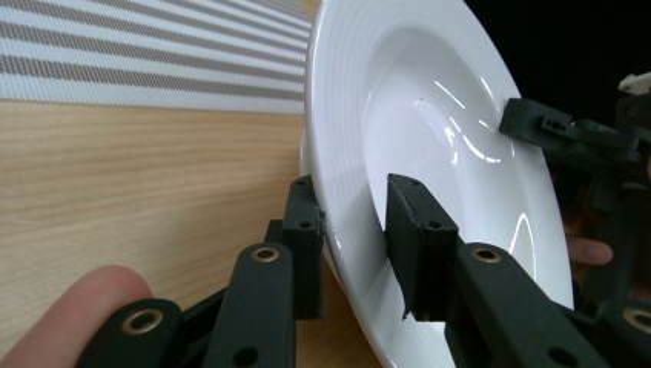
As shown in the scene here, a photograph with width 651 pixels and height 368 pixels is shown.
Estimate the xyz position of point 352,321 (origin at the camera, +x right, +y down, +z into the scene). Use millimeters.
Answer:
(14, 72, 173)

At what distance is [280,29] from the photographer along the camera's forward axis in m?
0.331

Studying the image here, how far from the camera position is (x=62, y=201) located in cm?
12.3

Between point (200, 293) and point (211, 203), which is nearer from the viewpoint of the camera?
point (200, 293)

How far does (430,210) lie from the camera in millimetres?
80

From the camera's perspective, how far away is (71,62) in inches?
6.26

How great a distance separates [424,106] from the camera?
0.641 ft

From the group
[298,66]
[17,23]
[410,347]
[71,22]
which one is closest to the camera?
[410,347]

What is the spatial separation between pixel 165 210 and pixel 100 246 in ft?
0.096

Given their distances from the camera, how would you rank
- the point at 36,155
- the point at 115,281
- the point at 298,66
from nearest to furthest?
the point at 115,281
the point at 36,155
the point at 298,66

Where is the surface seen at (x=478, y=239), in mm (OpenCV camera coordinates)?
(93, 34, 203)

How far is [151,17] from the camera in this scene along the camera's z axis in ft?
0.713

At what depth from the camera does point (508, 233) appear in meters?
0.208

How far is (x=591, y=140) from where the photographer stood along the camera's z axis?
199mm

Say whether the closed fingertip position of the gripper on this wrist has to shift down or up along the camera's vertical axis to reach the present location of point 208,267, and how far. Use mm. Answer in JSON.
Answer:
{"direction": "down", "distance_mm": 28}

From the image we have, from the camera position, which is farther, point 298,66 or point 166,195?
point 298,66

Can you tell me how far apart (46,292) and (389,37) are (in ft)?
0.525

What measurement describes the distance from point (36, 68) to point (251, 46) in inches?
6.24

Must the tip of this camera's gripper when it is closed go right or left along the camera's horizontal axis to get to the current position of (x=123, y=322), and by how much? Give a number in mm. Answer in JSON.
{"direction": "left", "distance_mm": 43}

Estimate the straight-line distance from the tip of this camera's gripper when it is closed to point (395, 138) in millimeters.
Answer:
72

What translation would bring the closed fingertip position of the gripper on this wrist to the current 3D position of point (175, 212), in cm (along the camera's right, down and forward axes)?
(-7.7, 0.5, 3.5)

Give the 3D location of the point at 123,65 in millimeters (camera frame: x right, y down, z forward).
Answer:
(-109, -65, 179)

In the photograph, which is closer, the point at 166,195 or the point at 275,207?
the point at 166,195

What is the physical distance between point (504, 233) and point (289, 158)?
0.473 feet

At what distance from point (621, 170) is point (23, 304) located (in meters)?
0.308

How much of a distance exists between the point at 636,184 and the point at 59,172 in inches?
12.47

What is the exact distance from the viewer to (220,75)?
0.743ft
